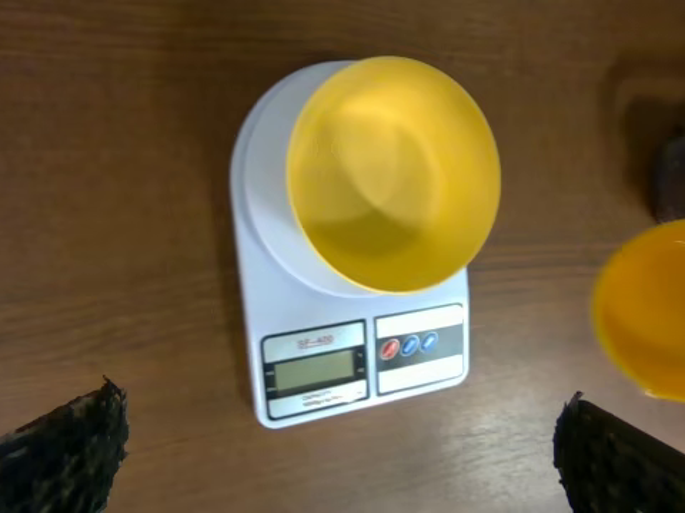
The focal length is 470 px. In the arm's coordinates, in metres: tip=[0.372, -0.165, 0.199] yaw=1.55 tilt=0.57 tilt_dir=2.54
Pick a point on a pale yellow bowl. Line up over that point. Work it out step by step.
Pale yellow bowl: at (394, 163)
Going straight down, the gripper lands at: (236, 313)
Offset right in the image ≈ 0.088 m
Offset up in the image ≈ 0.094 m
Image right, in the arm's axes = (cos(yaw), sin(yaw)) = (cos(1.55), sin(1.55)) = (0.021, 1.000)
Image up, in the arm's axes = (-sin(yaw), cos(yaw)) = (-1.000, 0.021)
Move = offset right × image right + offset up × image up = 0.088 × (0.021, 1.000) + 0.094 × (-1.000, 0.021) = (-0.092, 0.090) m
Target = tip + move = (0.372, -0.165) + (-0.092, 0.090) = (0.280, -0.075) m
Distance to move = √((-0.092)² + 0.090²) = 0.129 m
Already lined up (within 0.02 m)? 0.129 ≥ 0.02, so no
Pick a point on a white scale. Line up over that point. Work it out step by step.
White scale: at (353, 349)
Going straight down, the gripper lands at: (236, 313)
Offset right in the image ≈ 0.072 m
Offset up in the image ≈ -0.024 m
Image right, in the arm's axes = (cos(yaw), sin(yaw)) = (cos(1.55), sin(1.55)) = (0.021, 1.000)
Image up, in the arm's axes = (-sin(yaw), cos(yaw)) = (-1.000, 0.021)
Move = offset right × image right + offset up × image up = 0.072 × (0.021, 1.000) + (-0.024) × (-1.000, 0.021) = (0.026, 0.071) m
Target = tip + move = (0.372, -0.165) + (0.026, 0.071) = (0.398, -0.094) m
Distance to move = √(0.026² + 0.071²) = 0.076 m
Already lined up (within 0.02 m)? 0.076 ≥ 0.02, so no
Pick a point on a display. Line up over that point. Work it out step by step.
Display: at (324, 368)
Going straight down, the gripper lands at: (236, 313)
Offset right in the image ≈ 0.053 m
Offset up in the image ≈ -0.034 m
Image right, in the arm's axes = (cos(yaw), sin(yaw)) = (cos(1.55), sin(1.55)) = (0.021, 1.000)
Image up, in the arm's axes = (-sin(yaw), cos(yaw)) = (-1.000, 0.021)
Move = offset right × image right + offset up × image up = 0.053 × (0.021, 1.000) + (-0.034) × (-1.000, 0.021) = (0.035, 0.052) m
Target = tip + move = (0.372, -0.165) + (0.035, 0.052) = (0.407, -0.113) m
Distance to move = √(0.035² + 0.052²) = 0.063 m
Already lined up (within 0.02 m)? 0.063 ≥ 0.02, so no
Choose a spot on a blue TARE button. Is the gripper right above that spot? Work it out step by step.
Blue TARE button: at (410, 346)
Going straight down, the gripper lands at: (236, 313)
Offset right in the image ≈ 0.113 m
Offset up in the image ≈ -0.024 m
Image right, in the arm's axes = (cos(yaw), sin(yaw)) = (cos(1.55), sin(1.55)) = (0.021, 1.000)
Image up, in the arm's axes = (-sin(yaw), cos(yaw)) = (-1.000, 0.021)
Move = offset right × image right + offset up × image up = 0.113 × (0.021, 1.000) + (-0.024) × (-1.000, 0.021) = (0.026, 0.112) m
Target = tip + move = (0.372, -0.165) + (0.026, 0.112) = (0.398, -0.053) m
Distance to move = √(0.026² + 0.112²) = 0.115 m
Lined up (within 0.02 m)? 0.115 ≥ 0.02, so no
